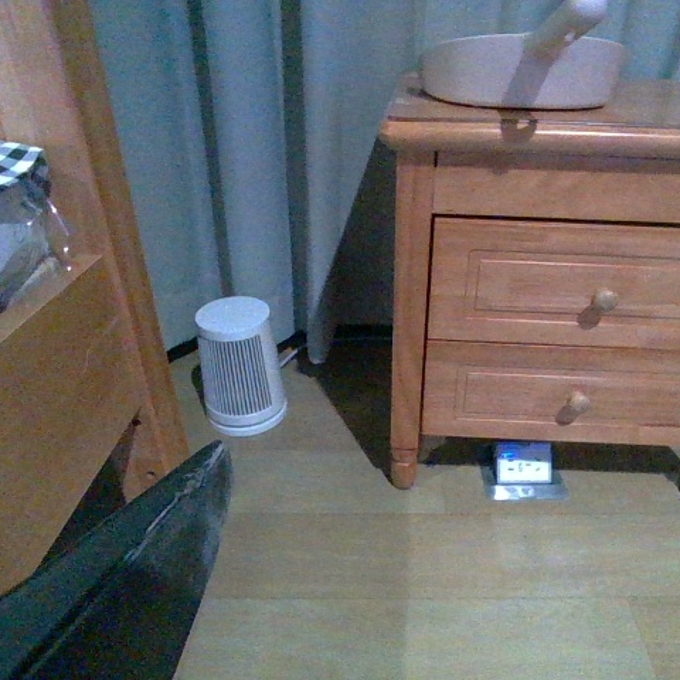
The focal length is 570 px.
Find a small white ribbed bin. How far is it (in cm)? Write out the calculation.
Position in the image: (245, 403)
Edge pixels: (225, 297), (252, 434)
Size in the image = sqrt((252 - 225)^2 + (434 - 297)^2) = 140 px
Real size ≈ 21.7 cm
Distance from the camera = focal length * real size / size in the image = 570 * 21.7 / 140 = 88.3 cm
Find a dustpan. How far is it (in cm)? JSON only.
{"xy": [551, 67], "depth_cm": 53.8}
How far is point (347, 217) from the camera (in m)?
0.940
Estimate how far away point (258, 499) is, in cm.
77.5
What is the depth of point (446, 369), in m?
0.685
